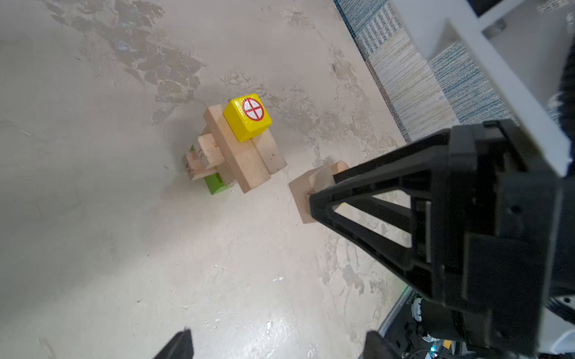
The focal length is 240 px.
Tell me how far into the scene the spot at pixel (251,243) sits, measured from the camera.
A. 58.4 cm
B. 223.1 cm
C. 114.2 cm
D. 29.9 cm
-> D. 29.9 cm
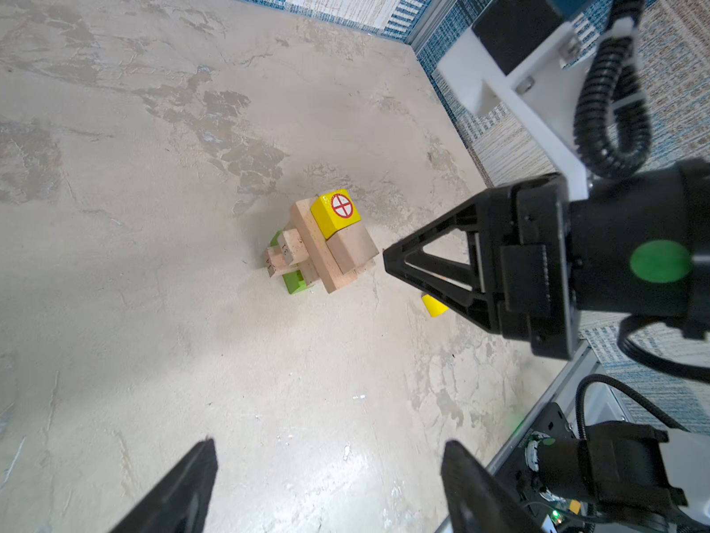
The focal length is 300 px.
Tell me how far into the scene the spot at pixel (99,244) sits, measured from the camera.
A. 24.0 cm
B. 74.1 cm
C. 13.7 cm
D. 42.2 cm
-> A. 24.0 cm
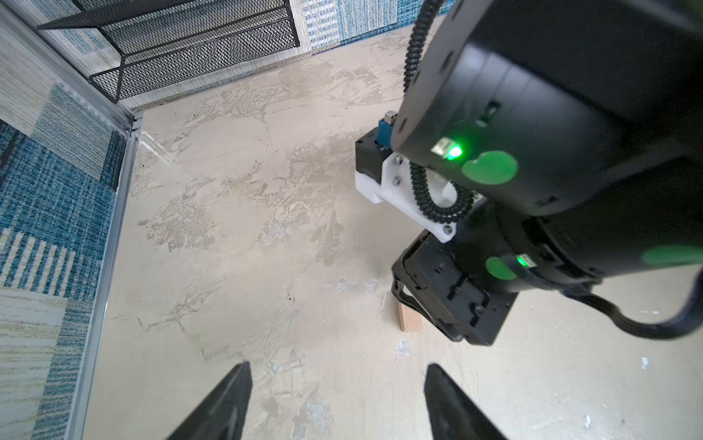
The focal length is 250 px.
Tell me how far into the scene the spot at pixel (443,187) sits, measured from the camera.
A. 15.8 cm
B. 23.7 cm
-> A. 15.8 cm
